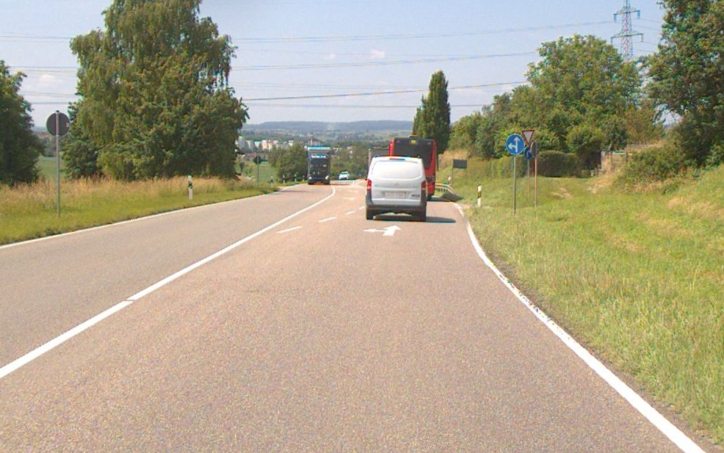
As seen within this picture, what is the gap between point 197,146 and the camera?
7265 cm

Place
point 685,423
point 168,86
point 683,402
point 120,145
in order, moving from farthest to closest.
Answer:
point 120,145 → point 168,86 → point 683,402 → point 685,423

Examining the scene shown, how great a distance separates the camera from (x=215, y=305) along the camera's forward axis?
13.3 meters

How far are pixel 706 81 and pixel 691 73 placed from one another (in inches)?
30.0

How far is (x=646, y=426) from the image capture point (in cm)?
718

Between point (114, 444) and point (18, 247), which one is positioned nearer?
point (114, 444)

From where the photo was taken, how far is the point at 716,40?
50.1 m

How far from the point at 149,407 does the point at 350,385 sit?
147 cm

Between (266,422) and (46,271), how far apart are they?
10647 mm

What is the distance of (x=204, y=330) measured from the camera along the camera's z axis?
11.3m

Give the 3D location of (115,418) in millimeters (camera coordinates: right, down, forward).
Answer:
(-1509, 1122, 7440)

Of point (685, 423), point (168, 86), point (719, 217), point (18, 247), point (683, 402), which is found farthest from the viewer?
point (168, 86)

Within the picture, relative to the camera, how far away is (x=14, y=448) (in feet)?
21.7

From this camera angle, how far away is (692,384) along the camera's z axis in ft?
26.3

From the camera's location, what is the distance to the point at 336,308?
13155mm

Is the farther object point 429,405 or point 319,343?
point 319,343

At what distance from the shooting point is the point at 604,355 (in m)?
9.99

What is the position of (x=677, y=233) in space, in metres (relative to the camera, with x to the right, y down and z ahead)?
(6.50, 0.14, 24.18)

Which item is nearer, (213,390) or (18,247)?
(213,390)

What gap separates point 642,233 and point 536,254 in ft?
24.0

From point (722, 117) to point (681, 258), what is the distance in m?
32.2

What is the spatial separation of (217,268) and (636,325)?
359 inches

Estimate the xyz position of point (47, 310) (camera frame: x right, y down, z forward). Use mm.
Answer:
(-3298, 832, 12693)
